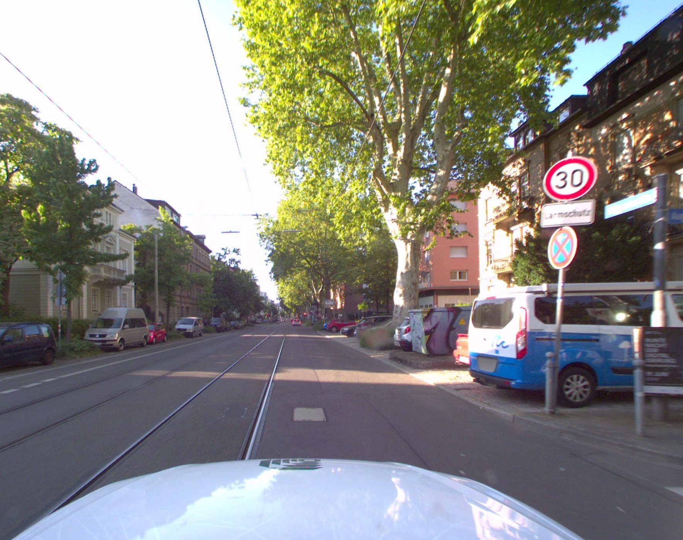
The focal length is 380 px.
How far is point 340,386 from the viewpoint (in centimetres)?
851

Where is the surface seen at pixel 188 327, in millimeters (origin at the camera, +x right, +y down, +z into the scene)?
(-14213, 5195, 32752)

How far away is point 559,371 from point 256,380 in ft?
20.4

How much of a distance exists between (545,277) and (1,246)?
26188mm

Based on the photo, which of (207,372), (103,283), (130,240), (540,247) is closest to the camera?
(207,372)

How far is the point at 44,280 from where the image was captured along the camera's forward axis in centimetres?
2205

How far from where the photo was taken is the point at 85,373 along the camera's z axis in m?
9.96

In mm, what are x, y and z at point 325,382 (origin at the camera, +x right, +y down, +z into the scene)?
(-427, 2672, 8830)

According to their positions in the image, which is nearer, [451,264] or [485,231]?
[485,231]

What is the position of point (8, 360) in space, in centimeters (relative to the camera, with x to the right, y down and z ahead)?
(-1094, 285, 1059)

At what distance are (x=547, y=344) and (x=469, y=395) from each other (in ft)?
6.03

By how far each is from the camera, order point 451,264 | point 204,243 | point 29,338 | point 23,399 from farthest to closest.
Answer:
point 204,243 > point 451,264 > point 29,338 > point 23,399

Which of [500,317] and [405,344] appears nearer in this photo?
[500,317]

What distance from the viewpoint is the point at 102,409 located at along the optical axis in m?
5.65

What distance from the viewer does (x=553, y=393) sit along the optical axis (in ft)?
21.4

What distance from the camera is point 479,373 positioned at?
769 centimetres

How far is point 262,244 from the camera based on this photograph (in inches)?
2088

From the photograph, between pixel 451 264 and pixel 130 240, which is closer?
pixel 130 240

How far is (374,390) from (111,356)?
13.4 meters

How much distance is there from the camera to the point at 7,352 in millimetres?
10452

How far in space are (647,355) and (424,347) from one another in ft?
24.3

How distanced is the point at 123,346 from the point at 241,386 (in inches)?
561

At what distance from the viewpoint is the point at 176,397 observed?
6742 mm
